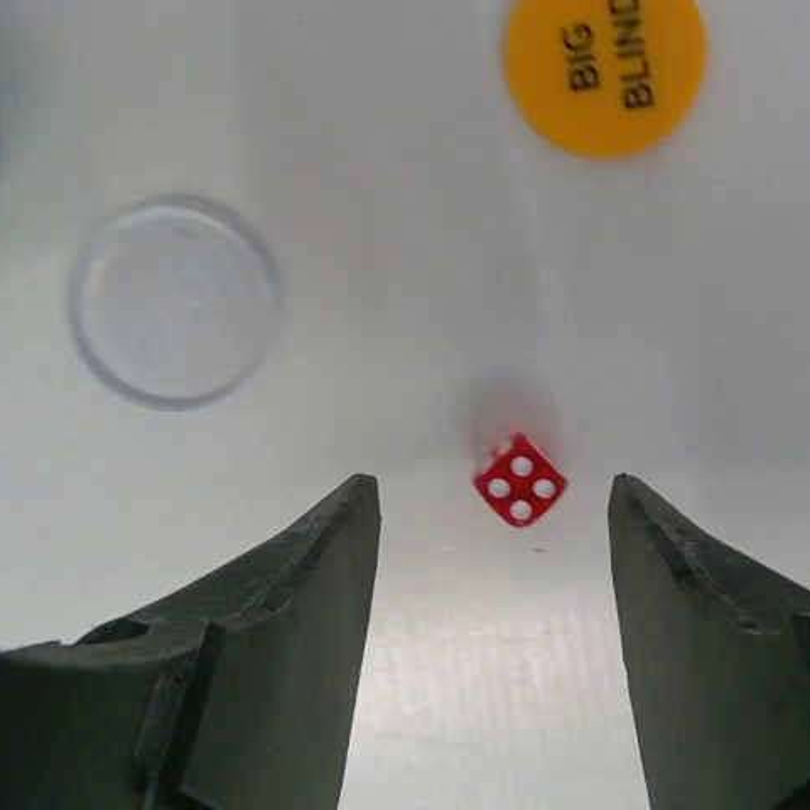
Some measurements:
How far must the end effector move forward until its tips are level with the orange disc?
9 centimetres
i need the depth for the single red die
17 centimetres
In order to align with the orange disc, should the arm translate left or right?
right
